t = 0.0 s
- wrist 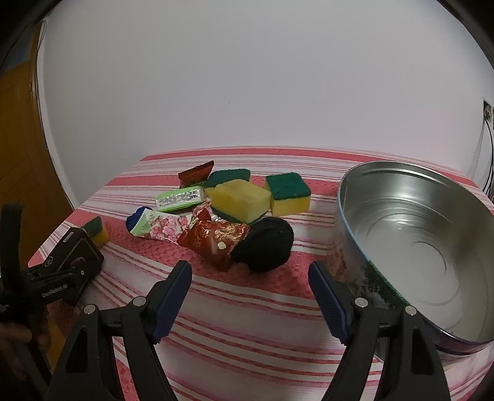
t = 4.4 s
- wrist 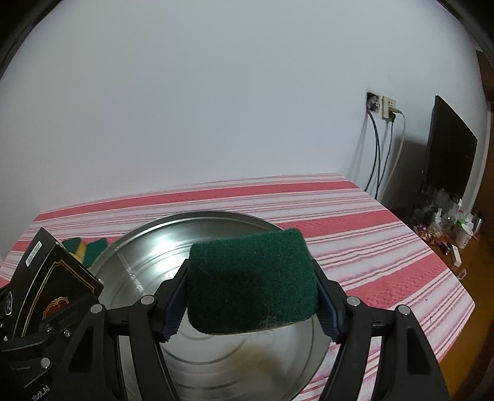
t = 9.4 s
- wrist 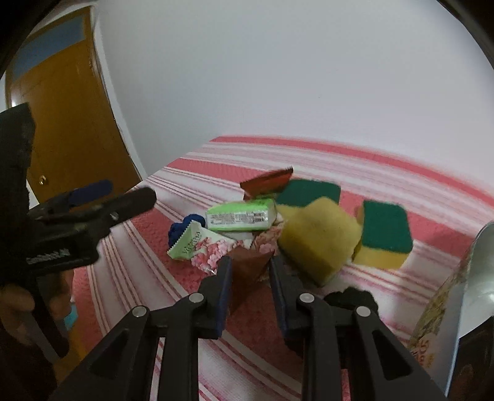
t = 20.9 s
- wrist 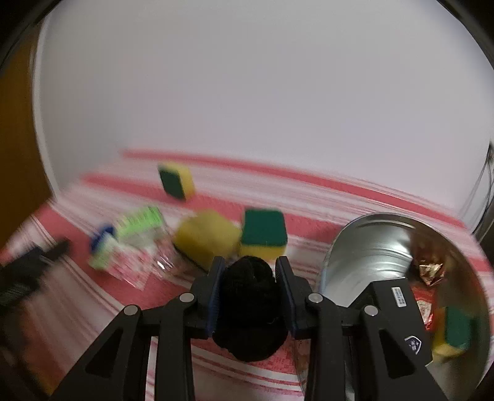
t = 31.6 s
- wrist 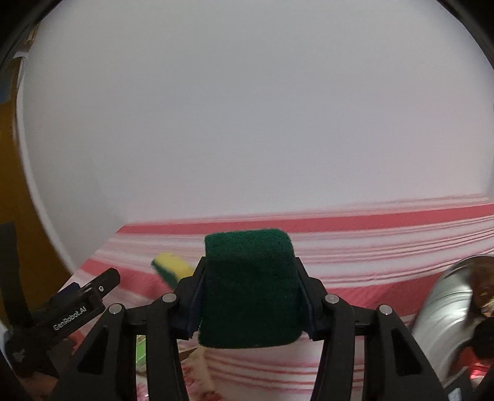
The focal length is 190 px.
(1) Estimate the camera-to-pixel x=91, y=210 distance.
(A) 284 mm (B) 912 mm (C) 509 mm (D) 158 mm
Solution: (C) 509 mm
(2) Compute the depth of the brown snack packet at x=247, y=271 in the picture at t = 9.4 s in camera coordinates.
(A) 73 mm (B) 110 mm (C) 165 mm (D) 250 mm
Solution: (B) 110 mm
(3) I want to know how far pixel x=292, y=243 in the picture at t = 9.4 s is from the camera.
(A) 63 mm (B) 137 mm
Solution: (B) 137 mm
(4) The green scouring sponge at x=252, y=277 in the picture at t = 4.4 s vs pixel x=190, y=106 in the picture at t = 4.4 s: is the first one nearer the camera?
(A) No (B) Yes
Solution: (B) Yes
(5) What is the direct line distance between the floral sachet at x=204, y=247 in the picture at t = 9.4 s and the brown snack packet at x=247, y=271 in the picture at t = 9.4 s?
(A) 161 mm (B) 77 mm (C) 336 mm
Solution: (B) 77 mm
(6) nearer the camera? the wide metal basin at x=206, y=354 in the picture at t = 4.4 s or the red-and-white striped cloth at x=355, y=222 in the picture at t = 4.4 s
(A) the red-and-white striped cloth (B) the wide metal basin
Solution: (B) the wide metal basin
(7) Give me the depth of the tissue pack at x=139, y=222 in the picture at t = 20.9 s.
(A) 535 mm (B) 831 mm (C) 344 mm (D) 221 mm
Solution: (D) 221 mm
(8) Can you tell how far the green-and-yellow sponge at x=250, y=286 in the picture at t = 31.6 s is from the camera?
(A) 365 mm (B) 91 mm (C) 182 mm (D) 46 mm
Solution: (B) 91 mm
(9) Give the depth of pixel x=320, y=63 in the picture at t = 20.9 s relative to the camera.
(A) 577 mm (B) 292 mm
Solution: (B) 292 mm
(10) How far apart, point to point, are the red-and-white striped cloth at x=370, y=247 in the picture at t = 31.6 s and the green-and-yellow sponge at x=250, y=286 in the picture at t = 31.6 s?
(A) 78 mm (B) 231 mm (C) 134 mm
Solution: (B) 231 mm
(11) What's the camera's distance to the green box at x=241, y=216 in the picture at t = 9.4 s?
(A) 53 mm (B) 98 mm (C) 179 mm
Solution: (C) 179 mm
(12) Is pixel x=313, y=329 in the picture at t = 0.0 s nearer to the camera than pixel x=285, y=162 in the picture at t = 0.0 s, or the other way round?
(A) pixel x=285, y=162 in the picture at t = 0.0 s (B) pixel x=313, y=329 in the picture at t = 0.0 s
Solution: (B) pixel x=313, y=329 in the picture at t = 0.0 s
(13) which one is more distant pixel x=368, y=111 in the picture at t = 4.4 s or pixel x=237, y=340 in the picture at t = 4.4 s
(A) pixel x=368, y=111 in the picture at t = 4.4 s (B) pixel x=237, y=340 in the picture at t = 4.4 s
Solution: (A) pixel x=368, y=111 in the picture at t = 4.4 s
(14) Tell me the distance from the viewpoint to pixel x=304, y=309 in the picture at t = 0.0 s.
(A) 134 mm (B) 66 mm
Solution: (A) 134 mm
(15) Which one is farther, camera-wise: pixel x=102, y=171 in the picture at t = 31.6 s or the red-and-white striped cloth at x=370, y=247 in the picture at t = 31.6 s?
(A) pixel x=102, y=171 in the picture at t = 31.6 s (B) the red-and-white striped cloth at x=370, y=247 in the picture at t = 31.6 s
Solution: (A) pixel x=102, y=171 in the picture at t = 31.6 s
